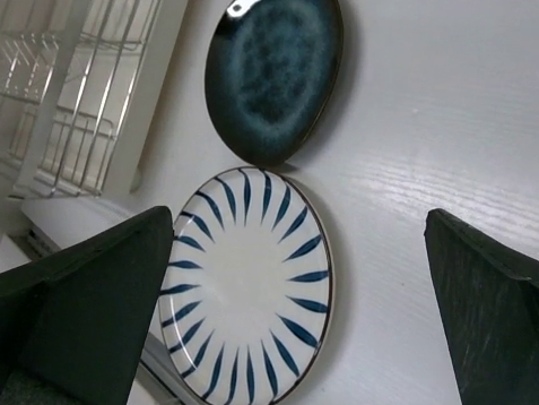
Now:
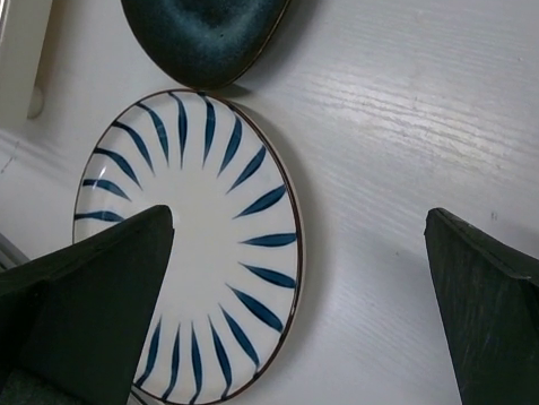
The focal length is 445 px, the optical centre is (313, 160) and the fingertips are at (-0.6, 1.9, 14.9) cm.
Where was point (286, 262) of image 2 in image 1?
[320, 293]
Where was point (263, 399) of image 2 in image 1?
out of view
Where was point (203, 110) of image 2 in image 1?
[263, 181]
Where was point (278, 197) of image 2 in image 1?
[316, 244]
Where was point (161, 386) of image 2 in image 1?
[222, 398]
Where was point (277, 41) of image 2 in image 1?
[317, 132]
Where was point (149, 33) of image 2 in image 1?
[226, 127]
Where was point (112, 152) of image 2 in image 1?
[193, 214]
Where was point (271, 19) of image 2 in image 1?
[312, 117]
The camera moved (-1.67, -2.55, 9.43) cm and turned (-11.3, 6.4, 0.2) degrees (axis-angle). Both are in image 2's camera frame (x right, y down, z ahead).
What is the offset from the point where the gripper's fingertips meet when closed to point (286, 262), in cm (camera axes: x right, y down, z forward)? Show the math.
Same point in image 1: (320, 293)
Lens distortion: small
With the camera's turn undone = (320, 293) rotated by (11.3, -6.4, -0.2) degrees = (271, 202)
Disparity in y = 202 - 262 = -60 px
Pixels from centre = 202 - 160 = 42 px
Depth = (focal length * move down - pixels from centre * move ahead) / disparity = (445 * (-2.55) - 42 * 9.43) / (-60) = (-1134.75 - 396.06) / (-60) = -1530.81 / (-60) = 25.5 cm
Right of the camera = (x - centre x) * depth / focal length = (286 - 313) * 25.5 / 445 = -1.5 cm
Down from the camera = (y - centre y) * depth / focal length = (262 - 160) * 25.5 / 445 = 5.8 cm
Offset = (right, down, depth) - fingertips = (-1.5, 5.8, 25.5) - (-0.6, 1.9, 14.9) = (-0.9, 3.9, 10.6) cm
Between the fingers? no
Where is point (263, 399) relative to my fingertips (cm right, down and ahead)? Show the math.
Same point in image 1: out of view, so can't triangulate
Estimated depth: about 26.6 cm
Right of the camera = (x - centre x) * depth / focal length = (263 - 313) * 26.6 / 445 = -3.0 cm
Down from the camera = (y - centre y) * depth / focal length = (399 - 160) * 26.6 / 445 = 14.3 cm
Offset = (right, down, depth) - fingertips = (-3.0, 14.3, 26.6) - (-0.6, 1.9, 14.9) = (-2.4, 12.4, 11.7) cm
Between the fingers? no
